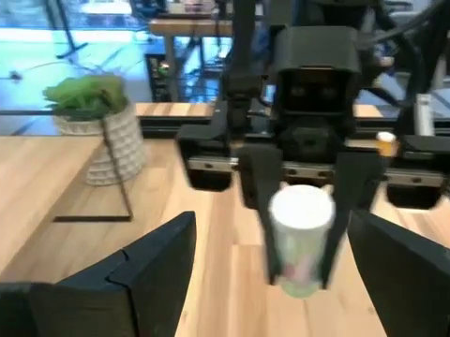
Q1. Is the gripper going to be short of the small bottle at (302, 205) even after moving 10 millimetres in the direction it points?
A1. Yep.

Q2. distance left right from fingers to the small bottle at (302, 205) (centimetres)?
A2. right by 1.5

